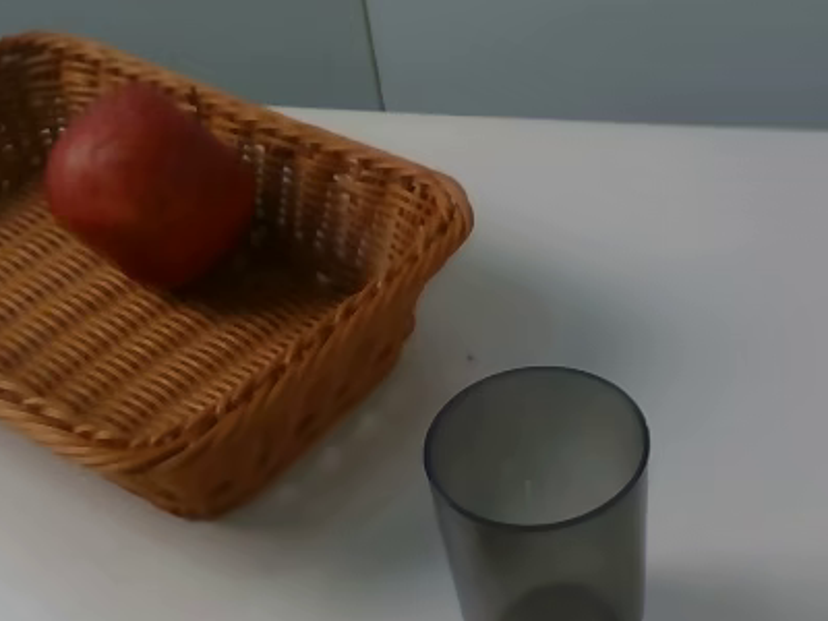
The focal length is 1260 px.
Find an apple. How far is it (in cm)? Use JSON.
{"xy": [141, 187], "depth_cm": 50.8}
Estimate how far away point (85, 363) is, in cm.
52.8
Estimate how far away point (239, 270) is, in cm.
56.7
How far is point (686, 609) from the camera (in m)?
0.46
